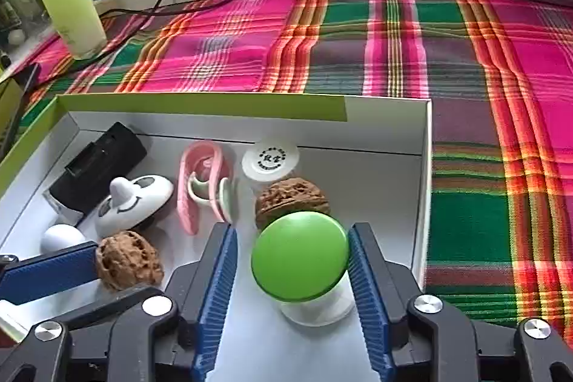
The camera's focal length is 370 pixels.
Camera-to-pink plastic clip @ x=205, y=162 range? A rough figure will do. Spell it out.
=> eighteen centimetres
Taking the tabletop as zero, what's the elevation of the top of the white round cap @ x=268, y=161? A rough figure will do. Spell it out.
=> two centimetres
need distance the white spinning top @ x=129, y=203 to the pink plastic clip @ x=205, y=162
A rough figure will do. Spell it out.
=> four centimetres
